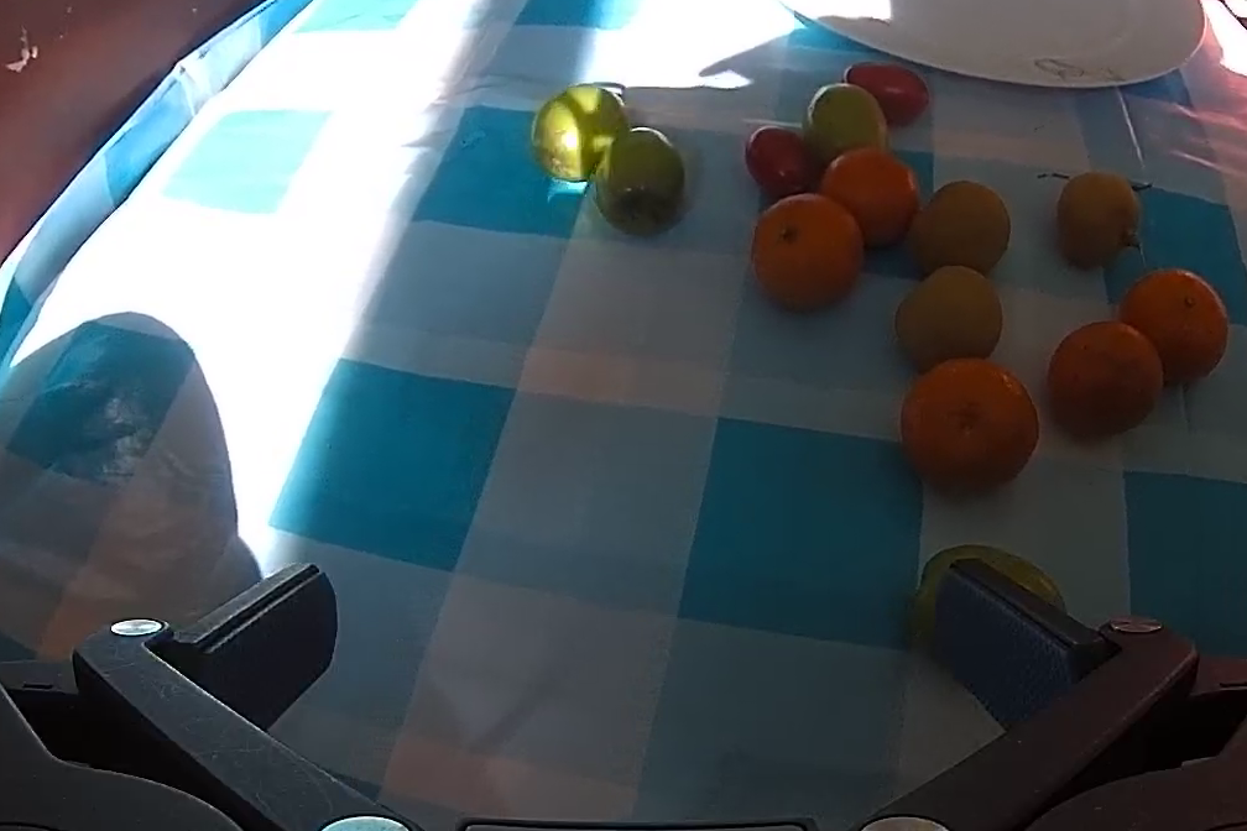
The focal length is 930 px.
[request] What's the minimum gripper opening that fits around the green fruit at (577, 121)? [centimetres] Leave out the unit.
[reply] 2.5
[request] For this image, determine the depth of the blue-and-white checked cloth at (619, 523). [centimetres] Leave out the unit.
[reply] 23.0
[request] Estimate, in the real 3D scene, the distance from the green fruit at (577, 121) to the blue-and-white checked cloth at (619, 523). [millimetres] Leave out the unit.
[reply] 129
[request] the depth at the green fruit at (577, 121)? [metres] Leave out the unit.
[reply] 0.286
